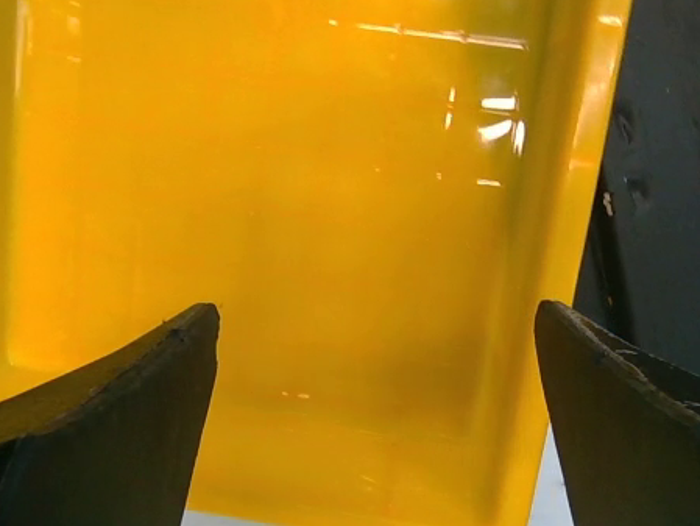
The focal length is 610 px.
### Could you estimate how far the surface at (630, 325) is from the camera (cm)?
25.7

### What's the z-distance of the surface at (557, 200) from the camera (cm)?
19.4

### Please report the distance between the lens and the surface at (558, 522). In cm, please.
27.9

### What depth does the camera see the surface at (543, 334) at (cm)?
14.3

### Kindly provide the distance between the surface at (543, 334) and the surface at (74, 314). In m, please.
0.222

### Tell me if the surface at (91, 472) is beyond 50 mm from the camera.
Yes

